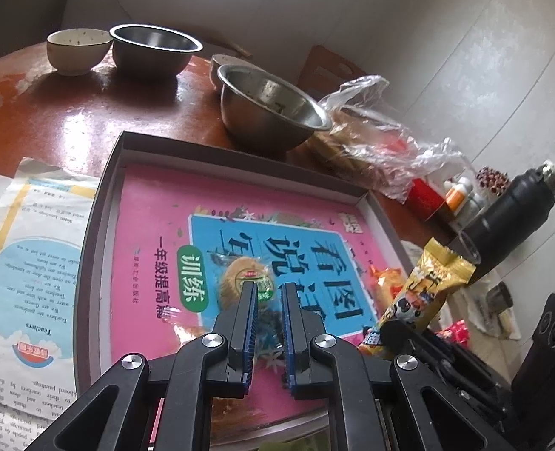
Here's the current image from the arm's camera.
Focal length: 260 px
Now determine: pixel 212,367 or pixel 443,131, which is farther from the camera?
[A] pixel 212,367
[B] pixel 443,131

B

What's the z-distance of pixel 448,345 from the camera?
[A] 144 mm
[B] 326 mm
[C] 217 mm
[D] 491 mm

A

Does pixel 51,162 appear deeper in the image than pixel 225,356?
[A] No
[B] Yes

B

Distance of pixel 339,97 from the lens?
[A] 890 mm
[B] 539 mm
[C] 1472 mm
[D] 326 mm

D

distance camera pixel 420,199
[A] 466 mm
[B] 239 mm

A

